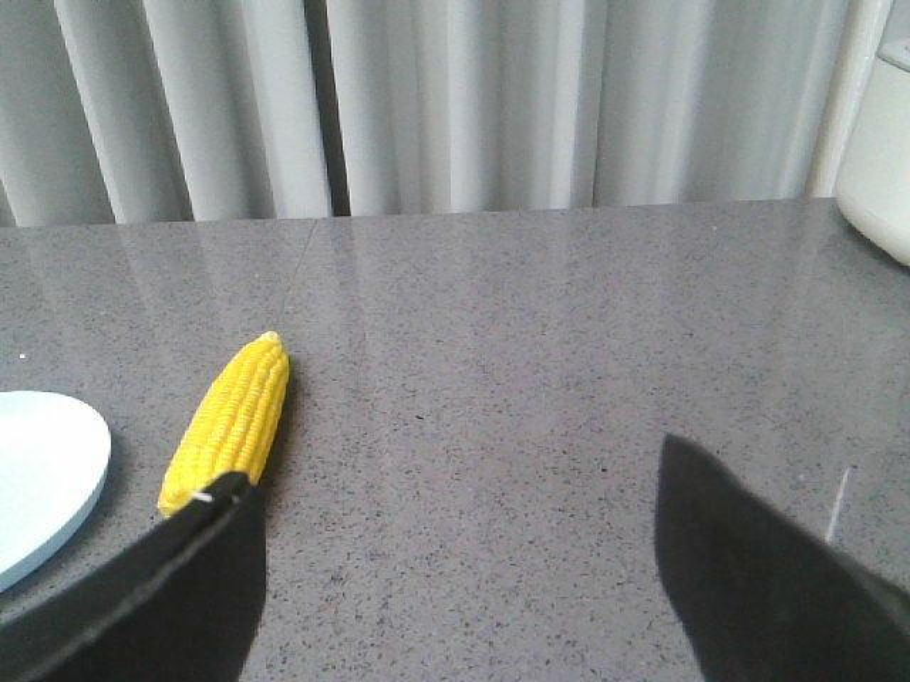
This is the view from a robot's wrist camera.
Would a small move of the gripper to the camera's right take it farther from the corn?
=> yes
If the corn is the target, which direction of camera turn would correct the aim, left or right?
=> left
